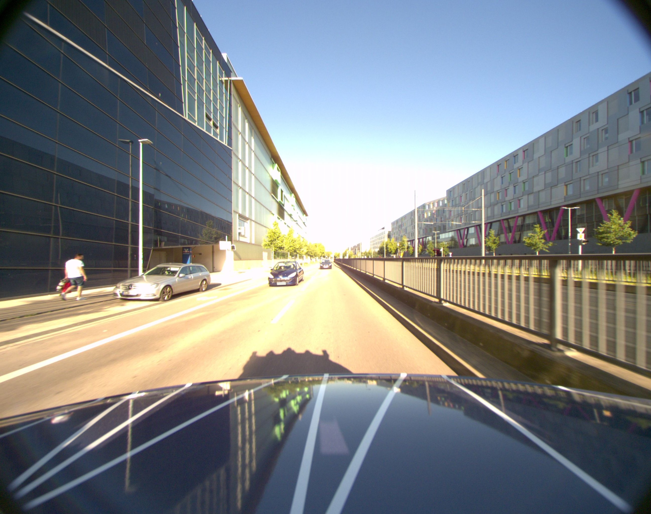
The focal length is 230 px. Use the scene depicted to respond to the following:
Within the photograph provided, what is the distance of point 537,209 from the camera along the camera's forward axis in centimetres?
5052

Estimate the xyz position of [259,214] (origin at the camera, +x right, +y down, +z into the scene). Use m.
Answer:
(-11.13, -7.34, 37.69)

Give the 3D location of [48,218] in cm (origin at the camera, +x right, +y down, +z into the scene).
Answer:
(-1155, -170, 948)

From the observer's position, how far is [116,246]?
40.9ft

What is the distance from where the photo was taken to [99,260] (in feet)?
38.0

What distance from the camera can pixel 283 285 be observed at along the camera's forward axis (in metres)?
13.0

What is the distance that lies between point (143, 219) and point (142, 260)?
2613 millimetres

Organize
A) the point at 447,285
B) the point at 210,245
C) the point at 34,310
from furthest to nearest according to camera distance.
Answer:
the point at 210,245 > the point at 34,310 > the point at 447,285

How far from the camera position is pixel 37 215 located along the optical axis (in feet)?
29.9

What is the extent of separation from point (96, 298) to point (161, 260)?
31.5 feet

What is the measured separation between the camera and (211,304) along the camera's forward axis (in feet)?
29.6

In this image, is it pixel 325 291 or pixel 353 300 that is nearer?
pixel 353 300

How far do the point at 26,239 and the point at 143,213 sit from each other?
19.6ft

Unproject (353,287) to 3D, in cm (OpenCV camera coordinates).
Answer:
(148, 155, 1276)

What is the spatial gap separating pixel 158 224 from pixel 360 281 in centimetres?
1407

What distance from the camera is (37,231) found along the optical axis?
9.14 meters

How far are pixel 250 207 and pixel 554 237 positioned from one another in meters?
59.8

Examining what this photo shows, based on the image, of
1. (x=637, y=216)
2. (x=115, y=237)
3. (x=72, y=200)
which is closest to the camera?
(x=72, y=200)

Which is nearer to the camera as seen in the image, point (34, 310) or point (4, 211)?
point (34, 310)

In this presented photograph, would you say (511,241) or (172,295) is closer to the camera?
(172,295)

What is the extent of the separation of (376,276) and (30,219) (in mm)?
14454

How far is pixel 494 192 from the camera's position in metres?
63.7

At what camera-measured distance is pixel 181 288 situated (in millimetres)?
10141
